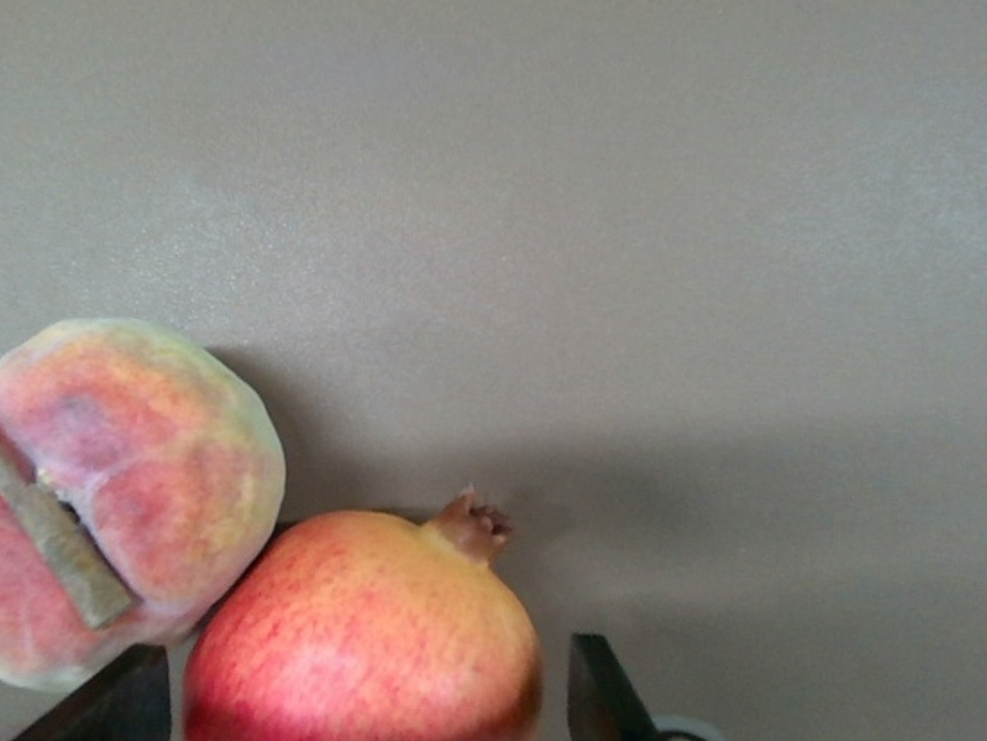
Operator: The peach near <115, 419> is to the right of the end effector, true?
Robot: nope
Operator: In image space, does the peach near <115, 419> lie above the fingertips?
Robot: yep
